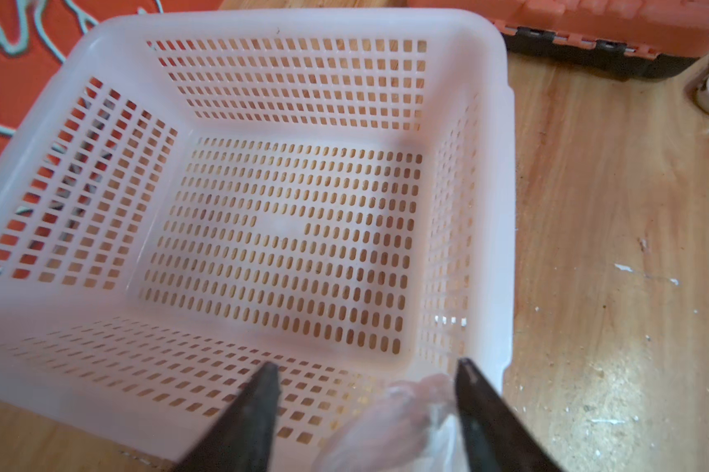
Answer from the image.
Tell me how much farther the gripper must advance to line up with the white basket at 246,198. 20 centimetres
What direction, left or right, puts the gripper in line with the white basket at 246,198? left
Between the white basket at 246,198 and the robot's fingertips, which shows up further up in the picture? the white basket at 246,198
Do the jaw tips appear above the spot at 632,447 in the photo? yes
